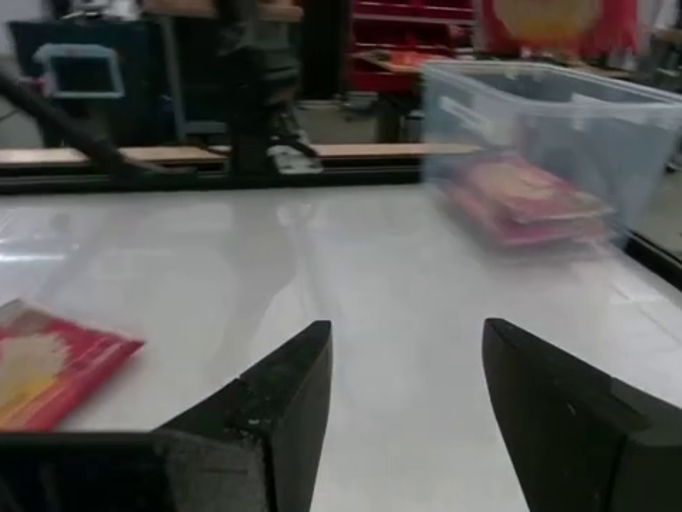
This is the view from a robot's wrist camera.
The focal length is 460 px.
Counting only the direction the gripper points, the bin located at (544, 128) is ahead of the jaw tips by 0.265 metres.
Measured left/right from the fingertips, the bin located at (544, 128) sits 0.129 metres to the right.
The up/down move of the end effector in its own frame that lines it up with the bin located at (544, 128) is 0.025 metres up.
